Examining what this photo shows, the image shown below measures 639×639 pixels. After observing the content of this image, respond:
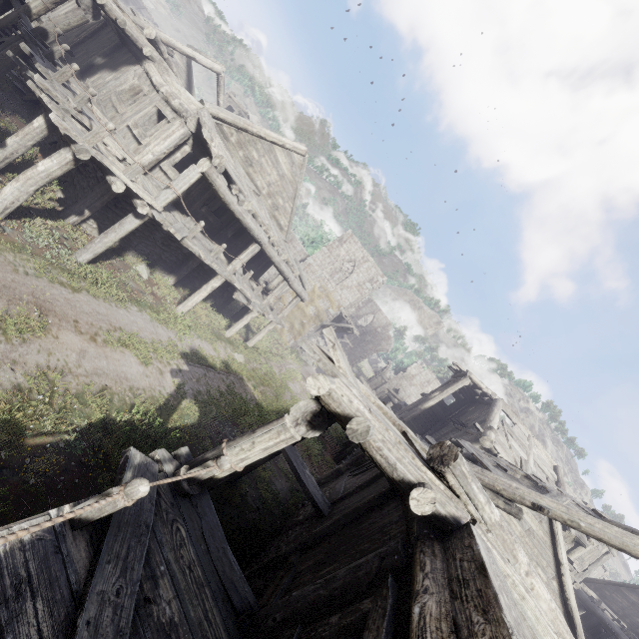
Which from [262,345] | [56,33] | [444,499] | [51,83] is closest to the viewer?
[444,499]

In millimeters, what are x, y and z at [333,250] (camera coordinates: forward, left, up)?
(30766, -1394, 6682)

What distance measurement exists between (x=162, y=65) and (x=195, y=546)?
1613 centimetres

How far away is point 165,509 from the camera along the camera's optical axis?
13.5 feet

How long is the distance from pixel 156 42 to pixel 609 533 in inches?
833

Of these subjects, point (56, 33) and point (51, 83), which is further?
point (56, 33)

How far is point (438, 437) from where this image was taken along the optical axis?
20.0m

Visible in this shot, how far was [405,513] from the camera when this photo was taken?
4.84 meters

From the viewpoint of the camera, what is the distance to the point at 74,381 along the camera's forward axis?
663 cm

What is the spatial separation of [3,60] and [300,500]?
1829 centimetres

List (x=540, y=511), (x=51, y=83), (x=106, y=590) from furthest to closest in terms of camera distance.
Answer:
(x=51, y=83) > (x=540, y=511) > (x=106, y=590)

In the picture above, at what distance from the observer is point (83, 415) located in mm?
6449

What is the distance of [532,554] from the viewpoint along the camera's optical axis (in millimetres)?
11297

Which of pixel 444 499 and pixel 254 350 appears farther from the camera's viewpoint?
pixel 254 350

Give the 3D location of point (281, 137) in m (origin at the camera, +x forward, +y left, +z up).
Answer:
(13.71, 1.65, 7.82)

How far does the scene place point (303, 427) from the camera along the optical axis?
4.68 metres

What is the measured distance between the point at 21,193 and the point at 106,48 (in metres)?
10.5

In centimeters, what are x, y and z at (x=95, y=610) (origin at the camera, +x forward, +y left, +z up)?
(275, 193, -251)

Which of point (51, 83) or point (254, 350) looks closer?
point (51, 83)

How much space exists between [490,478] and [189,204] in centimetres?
1398

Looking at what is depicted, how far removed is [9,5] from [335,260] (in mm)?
23648

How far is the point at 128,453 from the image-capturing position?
415cm

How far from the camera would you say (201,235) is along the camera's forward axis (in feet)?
45.7
